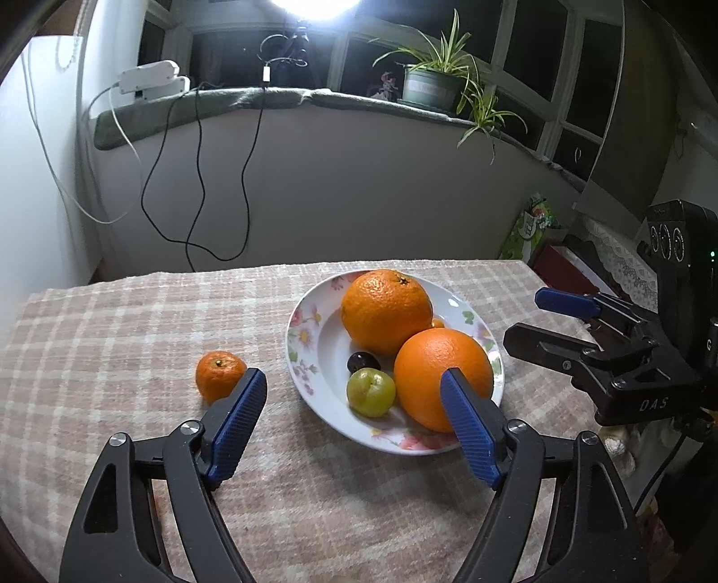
farther from viewpoint the mandarin at (218, 375) vs the checked cloth at (135, 323) ... checked cloth
distance camera to the spot at (294, 165) (centimetres) ... 48.4
depth order the spot at (338, 211) vs the dark berry at (361, 361) - farther ... spot at (338, 211)
the green plum at (371, 393)/the spot at (266, 354) closer to camera ... green plum at (371, 393)
the floral plate at (305, 323) minus the spot at (190, 508) depth (centimetres) ... 16.9
the spot at (149, 145) / the spot at (338, 211) distance (centimetres) ... 42.6
